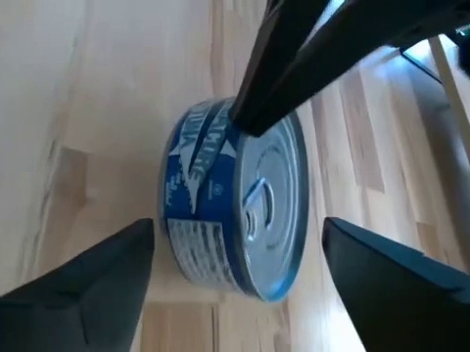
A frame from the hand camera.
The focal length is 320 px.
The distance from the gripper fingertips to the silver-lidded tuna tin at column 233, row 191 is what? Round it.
2 cm
